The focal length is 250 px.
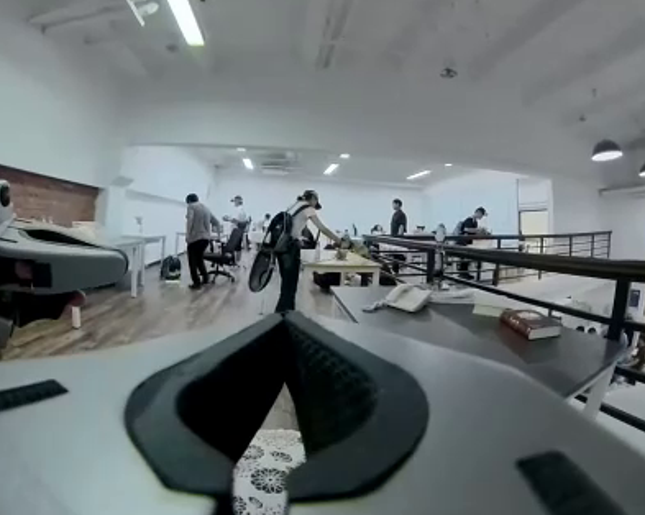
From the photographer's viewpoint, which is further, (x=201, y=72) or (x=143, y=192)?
(x=143, y=192)

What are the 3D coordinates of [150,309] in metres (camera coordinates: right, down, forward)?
(-2.005, 0.719, 2.590)

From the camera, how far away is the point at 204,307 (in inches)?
117.23

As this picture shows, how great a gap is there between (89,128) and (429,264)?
160.15 inches

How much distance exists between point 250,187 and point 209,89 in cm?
246.6

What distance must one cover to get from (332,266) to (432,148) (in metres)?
2.570

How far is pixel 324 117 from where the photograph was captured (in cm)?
306.6

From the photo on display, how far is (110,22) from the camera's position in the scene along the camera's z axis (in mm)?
1258

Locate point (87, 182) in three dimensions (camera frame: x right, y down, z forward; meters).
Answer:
(-2.931, -0.768, 2.177)

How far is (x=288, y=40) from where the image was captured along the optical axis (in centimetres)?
229.0

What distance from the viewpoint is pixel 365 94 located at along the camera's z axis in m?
3.089

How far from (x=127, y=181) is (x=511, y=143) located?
6510 mm

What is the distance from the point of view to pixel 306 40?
227.3cm

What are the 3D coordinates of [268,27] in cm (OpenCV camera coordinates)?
(-56.1, -265.6, 202.3)

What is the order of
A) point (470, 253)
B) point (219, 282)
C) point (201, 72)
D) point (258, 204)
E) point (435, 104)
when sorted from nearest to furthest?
point (470, 253) < point (201, 72) < point (435, 104) < point (219, 282) < point (258, 204)

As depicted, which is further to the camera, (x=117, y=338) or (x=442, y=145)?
(x=442, y=145)

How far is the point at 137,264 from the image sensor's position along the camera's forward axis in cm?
285.0

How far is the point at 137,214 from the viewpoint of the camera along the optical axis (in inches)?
139.86

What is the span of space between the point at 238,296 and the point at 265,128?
8.095ft

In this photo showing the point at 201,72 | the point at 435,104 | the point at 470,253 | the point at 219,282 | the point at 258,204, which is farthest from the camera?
the point at 258,204

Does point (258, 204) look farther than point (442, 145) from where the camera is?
Yes

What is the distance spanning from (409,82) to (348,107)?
3.734ft

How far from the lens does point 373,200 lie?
5.657 m
